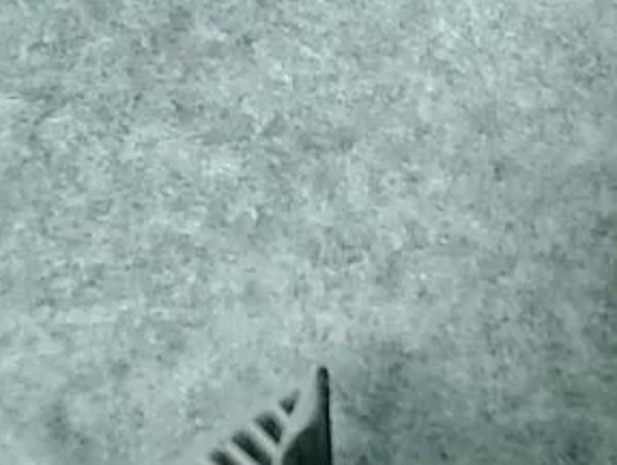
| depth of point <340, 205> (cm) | 16.4 |
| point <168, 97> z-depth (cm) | 16.8 |
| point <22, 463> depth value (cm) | 15.6 |
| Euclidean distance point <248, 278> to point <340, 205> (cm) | 2.0 |
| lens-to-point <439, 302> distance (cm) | 16.0 |
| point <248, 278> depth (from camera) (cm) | 16.1 |
